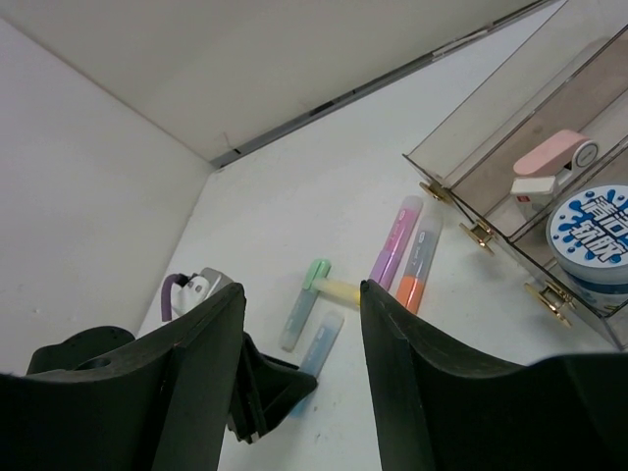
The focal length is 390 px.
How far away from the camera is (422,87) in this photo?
1.823ft

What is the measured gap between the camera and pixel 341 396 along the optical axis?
37.8 cm

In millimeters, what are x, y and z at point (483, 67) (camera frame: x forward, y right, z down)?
(488, 212, -217)

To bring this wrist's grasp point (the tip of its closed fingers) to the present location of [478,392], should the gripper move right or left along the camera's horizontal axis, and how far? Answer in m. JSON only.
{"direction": "right", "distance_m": 0.024}

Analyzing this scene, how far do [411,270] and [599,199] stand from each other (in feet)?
0.577

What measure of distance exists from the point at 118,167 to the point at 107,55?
0.723 feet

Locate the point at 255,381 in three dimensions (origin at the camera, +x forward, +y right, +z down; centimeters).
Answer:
(34.6, -5.4, 12.8)

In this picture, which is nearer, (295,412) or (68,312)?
(295,412)

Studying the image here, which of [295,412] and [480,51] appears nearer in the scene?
[295,412]

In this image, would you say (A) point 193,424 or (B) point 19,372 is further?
(B) point 19,372

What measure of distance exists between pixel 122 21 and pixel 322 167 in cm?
45.0

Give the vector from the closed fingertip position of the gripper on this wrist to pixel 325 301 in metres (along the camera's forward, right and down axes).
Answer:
(0.312, 0.016, 0.056)

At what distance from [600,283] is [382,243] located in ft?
0.793

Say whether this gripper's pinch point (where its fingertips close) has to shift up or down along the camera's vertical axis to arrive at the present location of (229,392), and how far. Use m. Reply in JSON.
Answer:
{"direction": "down", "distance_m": 0.028}

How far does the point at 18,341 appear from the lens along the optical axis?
26.19 inches

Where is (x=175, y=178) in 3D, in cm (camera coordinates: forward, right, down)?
(92.1, -33.5, -14.4)

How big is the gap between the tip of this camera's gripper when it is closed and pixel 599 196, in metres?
0.204

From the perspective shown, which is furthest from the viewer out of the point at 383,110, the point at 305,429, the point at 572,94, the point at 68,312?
the point at 68,312

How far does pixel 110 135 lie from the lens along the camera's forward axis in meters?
0.826

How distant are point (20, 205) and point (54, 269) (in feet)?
0.422

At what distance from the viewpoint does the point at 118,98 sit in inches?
33.49

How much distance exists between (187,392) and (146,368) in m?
0.016

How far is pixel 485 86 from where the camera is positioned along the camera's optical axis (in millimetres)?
381

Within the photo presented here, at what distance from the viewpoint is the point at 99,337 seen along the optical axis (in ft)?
0.879

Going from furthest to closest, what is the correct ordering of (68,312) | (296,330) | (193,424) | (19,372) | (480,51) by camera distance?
(68,312), (19,372), (480,51), (296,330), (193,424)

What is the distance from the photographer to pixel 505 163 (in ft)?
1.127

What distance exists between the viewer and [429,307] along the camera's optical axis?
362mm
